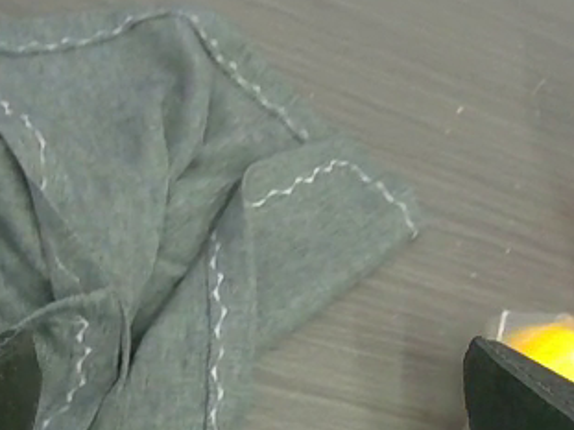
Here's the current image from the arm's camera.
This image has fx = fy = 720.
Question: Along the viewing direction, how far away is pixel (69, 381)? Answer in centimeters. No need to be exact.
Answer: The depth is 34 centimeters.

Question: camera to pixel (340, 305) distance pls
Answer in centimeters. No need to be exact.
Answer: Estimated at 46 centimeters.

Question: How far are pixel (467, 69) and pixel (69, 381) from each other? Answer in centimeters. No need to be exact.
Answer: My estimate is 42 centimeters.

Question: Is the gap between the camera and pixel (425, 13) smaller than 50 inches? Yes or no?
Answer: yes

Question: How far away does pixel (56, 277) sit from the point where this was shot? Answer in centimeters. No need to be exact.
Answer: Depth: 35 centimeters.

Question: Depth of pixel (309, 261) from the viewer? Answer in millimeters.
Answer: Depth: 449 millimeters.

